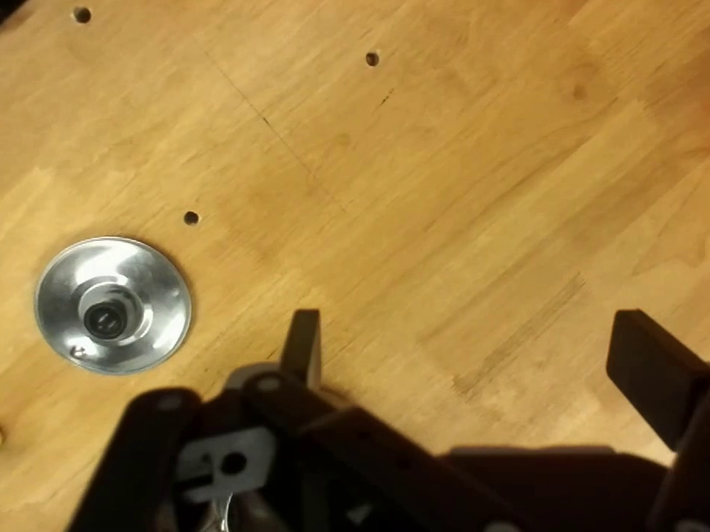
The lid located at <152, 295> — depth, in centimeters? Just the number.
36.1
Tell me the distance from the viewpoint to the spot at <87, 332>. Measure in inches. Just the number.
14.2
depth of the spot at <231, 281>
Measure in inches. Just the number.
14.8
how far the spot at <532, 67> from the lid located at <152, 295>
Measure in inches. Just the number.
11.8
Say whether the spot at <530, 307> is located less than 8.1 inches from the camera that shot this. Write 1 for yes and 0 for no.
0
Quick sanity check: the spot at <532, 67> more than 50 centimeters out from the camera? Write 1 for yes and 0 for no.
0
